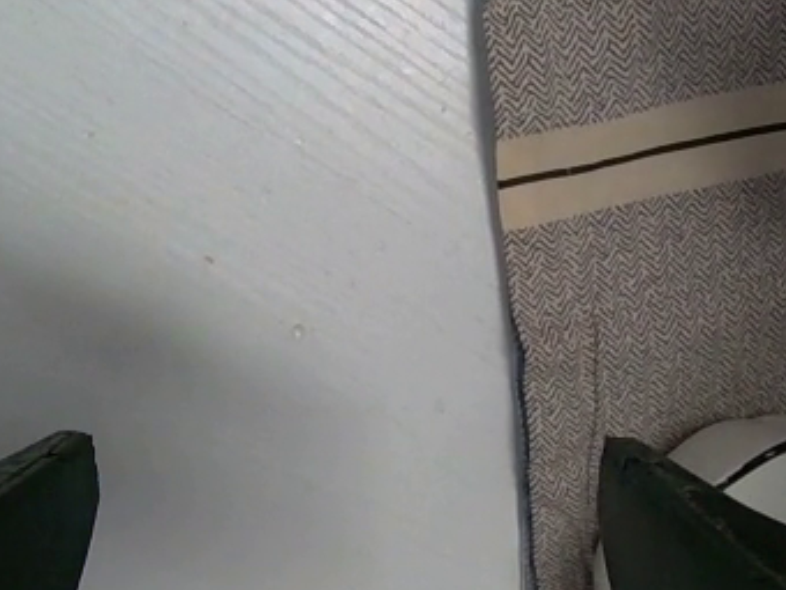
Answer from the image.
Tell me if the tool tip is pointed at the grey cloth @ (694, 21) with no more than 5 cm of miss. (yes/no)
Answer:
no
